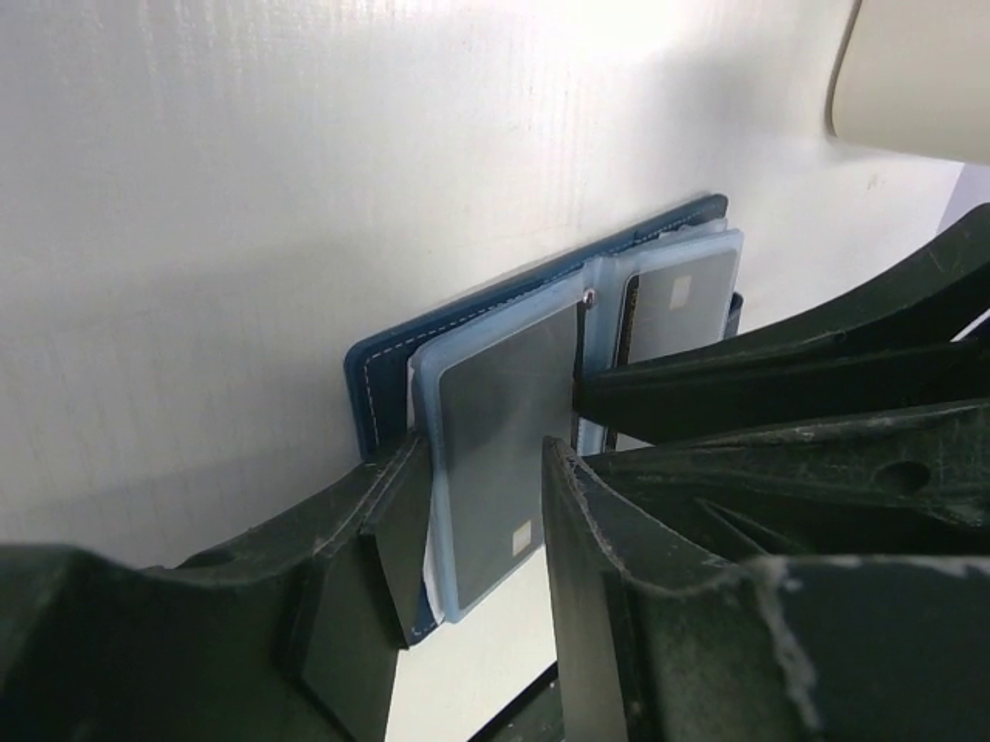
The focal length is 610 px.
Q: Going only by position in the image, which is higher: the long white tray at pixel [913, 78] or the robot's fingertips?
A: the long white tray at pixel [913, 78]
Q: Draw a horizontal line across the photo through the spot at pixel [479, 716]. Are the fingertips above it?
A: yep
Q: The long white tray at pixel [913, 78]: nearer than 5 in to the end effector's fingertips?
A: nope
